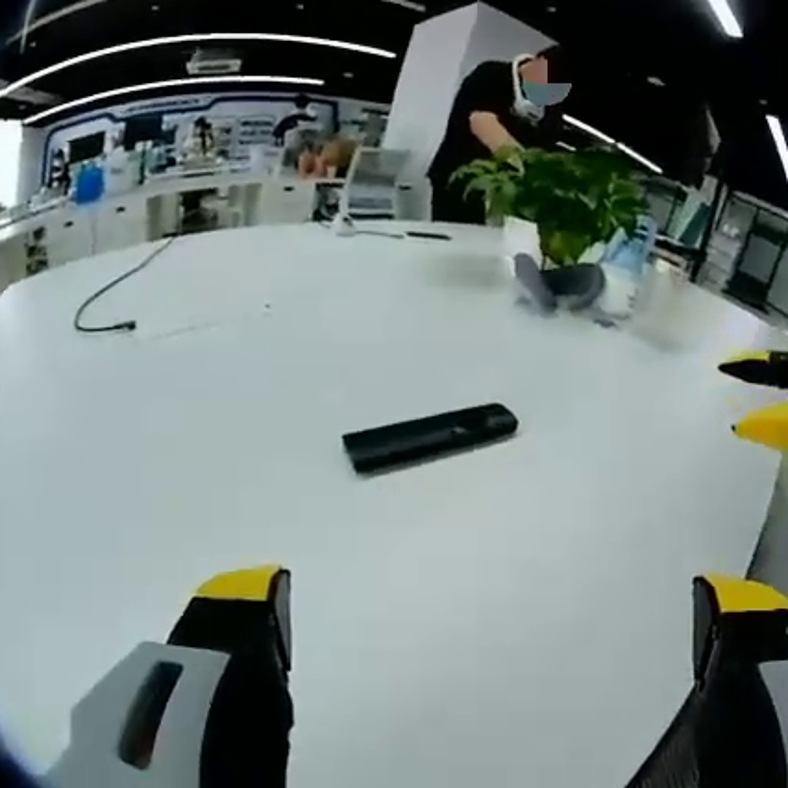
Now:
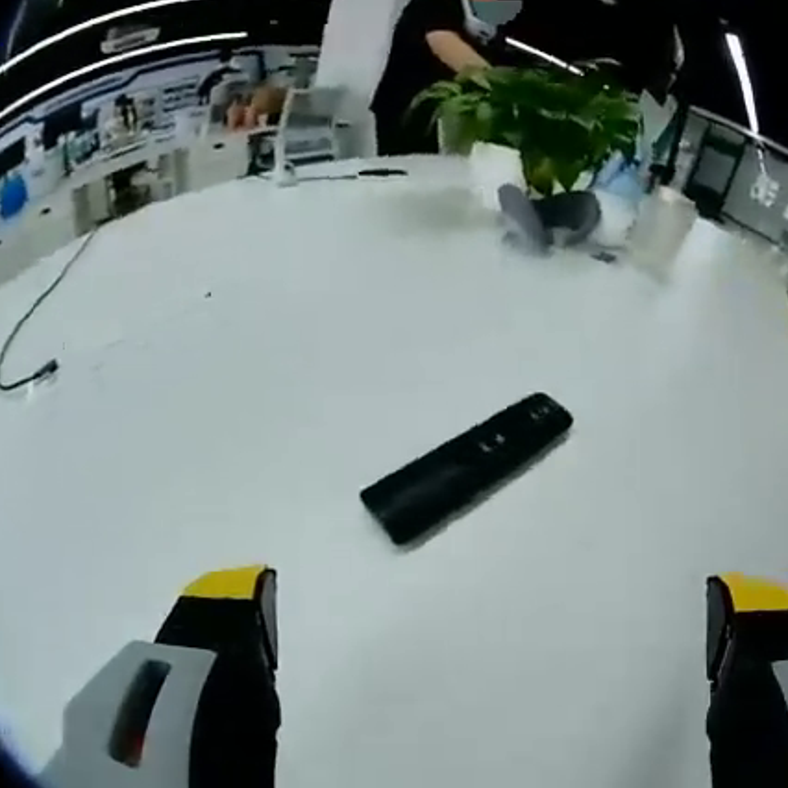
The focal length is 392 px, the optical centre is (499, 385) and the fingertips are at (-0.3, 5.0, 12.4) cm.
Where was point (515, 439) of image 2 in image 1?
[472, 432]
